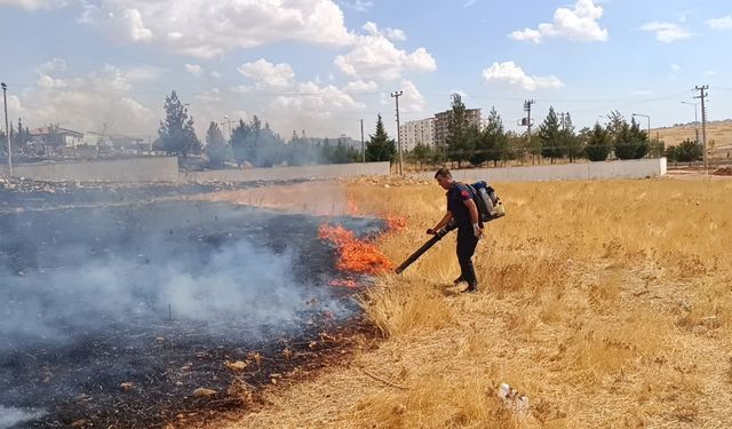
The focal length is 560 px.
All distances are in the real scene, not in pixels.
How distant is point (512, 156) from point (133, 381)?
4863 centimetres

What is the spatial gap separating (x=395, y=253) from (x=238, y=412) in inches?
232

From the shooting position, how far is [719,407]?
165 inches

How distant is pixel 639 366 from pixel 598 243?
20.8 feet

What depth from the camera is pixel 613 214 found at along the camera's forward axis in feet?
49.9

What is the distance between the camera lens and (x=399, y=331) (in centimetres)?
599

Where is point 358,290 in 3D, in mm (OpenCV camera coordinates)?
(-108, 1100, 8156)

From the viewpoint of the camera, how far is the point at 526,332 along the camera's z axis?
5.92 m

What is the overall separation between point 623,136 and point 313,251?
4720 cm

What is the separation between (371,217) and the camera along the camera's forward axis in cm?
1683

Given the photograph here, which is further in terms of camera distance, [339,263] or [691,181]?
[691,181]

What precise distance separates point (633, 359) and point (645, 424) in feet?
3.81

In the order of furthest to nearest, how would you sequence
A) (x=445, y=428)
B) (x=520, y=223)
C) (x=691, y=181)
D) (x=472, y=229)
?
(x=691, y=181) → (x=520, y=223) → (x=472, y=229) → (x=445, y=428)

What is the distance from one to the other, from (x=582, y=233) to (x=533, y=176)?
31414 millimetres

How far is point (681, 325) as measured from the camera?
612 centimetres

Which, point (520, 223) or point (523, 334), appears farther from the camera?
point (520, 223)

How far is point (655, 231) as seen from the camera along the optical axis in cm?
1185

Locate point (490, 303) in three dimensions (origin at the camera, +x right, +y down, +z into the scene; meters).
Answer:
(1.55, 1.11, 6.99)

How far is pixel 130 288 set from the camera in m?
7.86

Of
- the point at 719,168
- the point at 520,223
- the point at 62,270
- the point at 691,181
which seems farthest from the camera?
the point at 719,168

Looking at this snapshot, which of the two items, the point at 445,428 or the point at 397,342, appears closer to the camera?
the point at 445,428

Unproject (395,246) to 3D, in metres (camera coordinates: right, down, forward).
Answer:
(0.54, 0.59, 10.34)

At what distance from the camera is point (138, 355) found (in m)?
5.41
